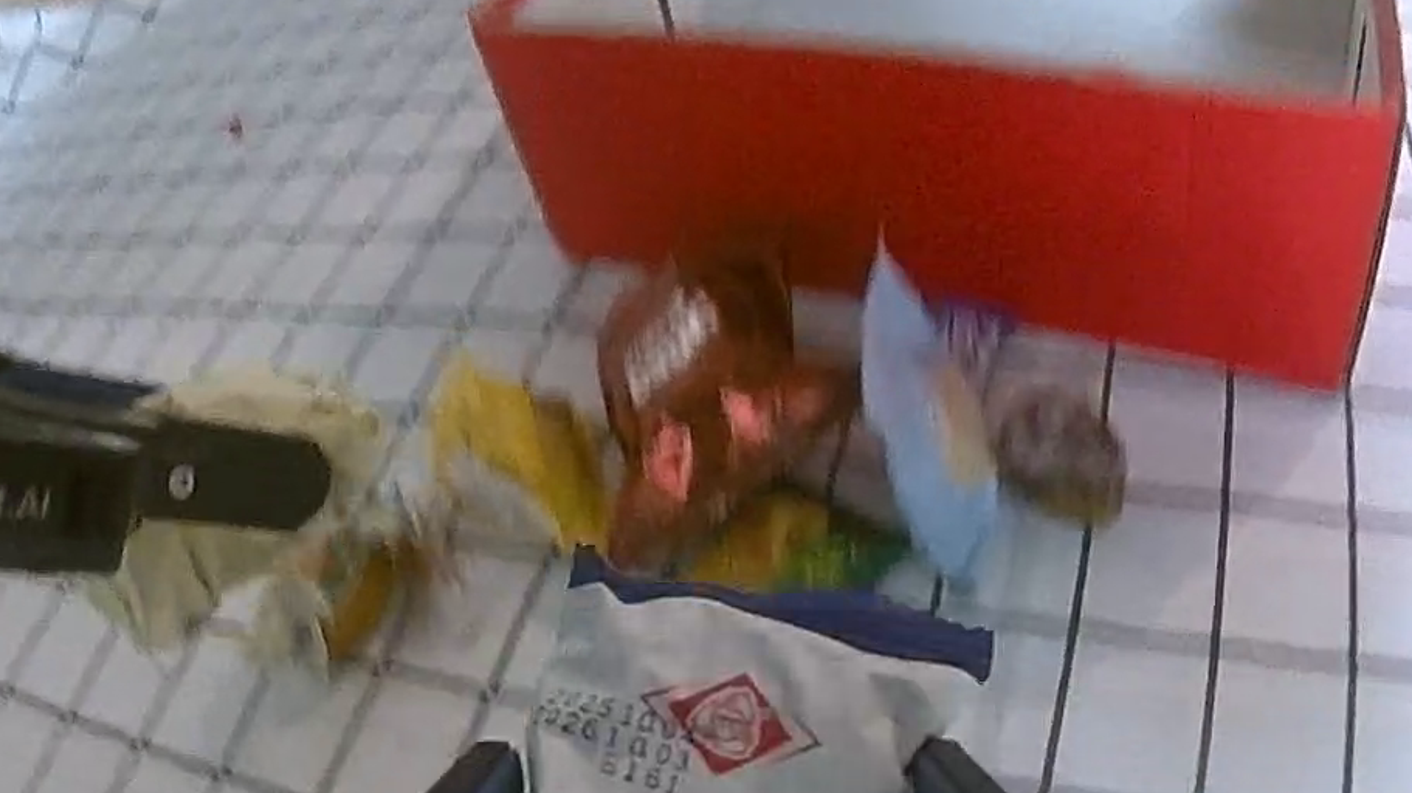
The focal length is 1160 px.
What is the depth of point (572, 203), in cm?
39.7
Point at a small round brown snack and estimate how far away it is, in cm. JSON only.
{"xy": [1057, 451], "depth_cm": 29.4}
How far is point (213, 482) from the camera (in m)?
0.168
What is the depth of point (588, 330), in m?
0.401
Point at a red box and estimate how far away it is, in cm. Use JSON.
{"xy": [1161, 17], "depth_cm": 44.4}
